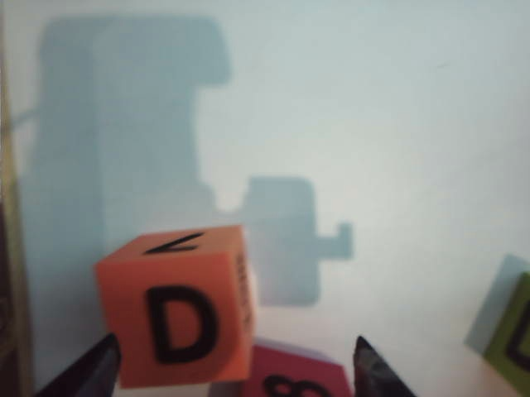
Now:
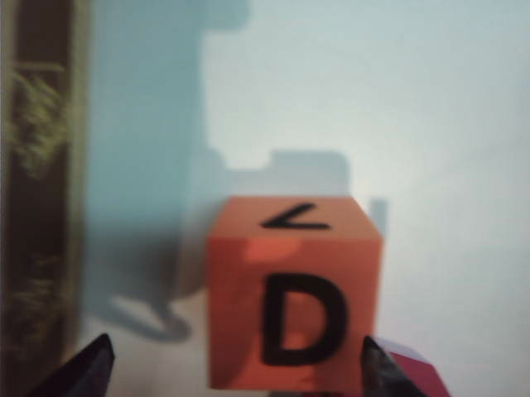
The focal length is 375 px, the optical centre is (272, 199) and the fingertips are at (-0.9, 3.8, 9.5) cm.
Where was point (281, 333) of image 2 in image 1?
[168, 336]
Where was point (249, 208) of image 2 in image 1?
[147, 242]
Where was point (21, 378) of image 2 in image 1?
out of view
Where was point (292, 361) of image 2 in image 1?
[182, 358]
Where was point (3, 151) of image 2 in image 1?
out of view
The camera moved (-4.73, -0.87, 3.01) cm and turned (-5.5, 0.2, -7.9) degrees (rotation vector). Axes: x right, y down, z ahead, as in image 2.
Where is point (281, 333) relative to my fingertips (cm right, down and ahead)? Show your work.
In image 1: (168, 336)
Lens distortion: small
Without the rotation = (168, 336) rotated by (5.5, -0.2, 7.9) degrees = (155, 282)
Disparity in x = 155 - 281 = -126 px
Pixels from centre = 155 - 272 = -117 px
Depth = (focal length * move right - pixels from centre * move ahead) / disparity = (375 * (-4.73) - (-117) * 3.01) / (-126) = (-1773.75 - (-352.17)) / (-126) = -1421.58 / (-126) = 11.3 cm
Right of the camera = (x - centre x) * depth / focal length = (281 - 272) * 11.3 / 375 = 0.3 cm
Down from the camera = (y - centre y) * depth / focal length = (333 - 199) * 11.3 / 375 = 4.0 cm
From the fingertips = (right, down, depth) - fingertips = (0.3, 4.0, 11.3) - (-0.9, 3.8, 9.5) = (1.2, 0.2, 1.8) cm
Between the fingers? maybe
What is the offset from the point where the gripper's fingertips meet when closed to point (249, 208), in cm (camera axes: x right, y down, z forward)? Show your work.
In image 1: (147, 242)
Lens distortion: small
Without the rotation = (147, 242) rotated by (5.5, -0.2, 7.9) degrees = (144, 188)
Disparity in x = 144 - 249 = -105 px
Pixels from centre = 144 - 272 = -128 px
Depth = (focal length * move right - pixels from centre * move ahead) / disparity = (375 * (-4.73) - (-128) * 3.01) / (-105) = (-1773.75 - (-385.28)) / (-105) = -1388.47 / (-105) = 13.2 cm
Right of the camera = (x - centre x) * depth / focal length = (249 - 272) * 13.2 / 375 = -0.8 cm
Down from the camera = (y - centre y) * depth / focal length = (208 - 199) * 13.2 / 375 = 0.3 cm
From the fingertips = (right, down, depth) - fingertips = (-0.8, 0.3, 13.2) - (-0.9, 3.8, 9.5) = (0.1, -3.5, 3.7) cm
Between the fingers? no
